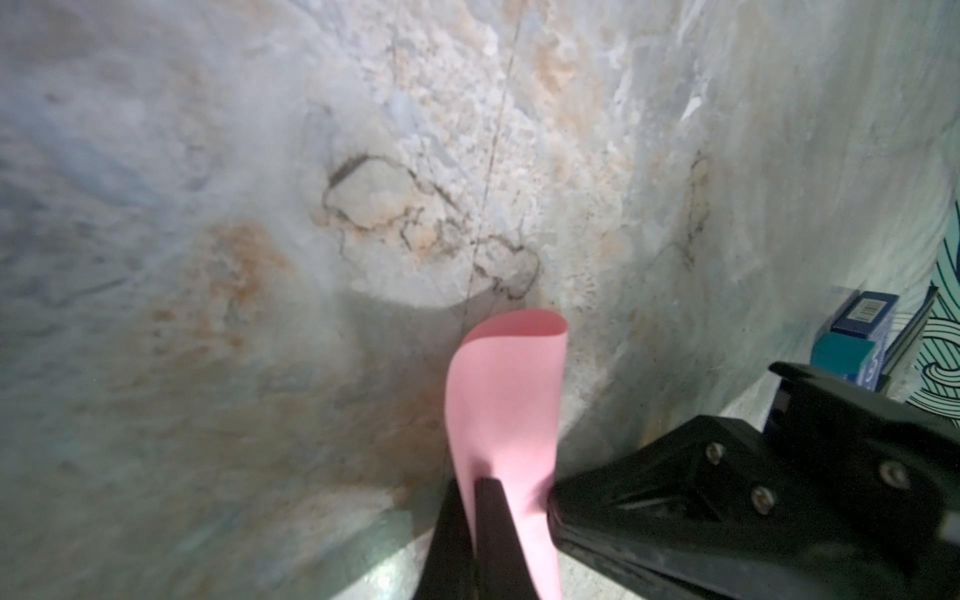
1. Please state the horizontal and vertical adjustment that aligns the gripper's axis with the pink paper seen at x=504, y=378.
Right 9 mm, up 28 mm.
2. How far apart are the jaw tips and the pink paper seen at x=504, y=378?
32 mm.
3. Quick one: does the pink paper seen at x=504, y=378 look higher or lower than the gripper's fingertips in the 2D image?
Higher.
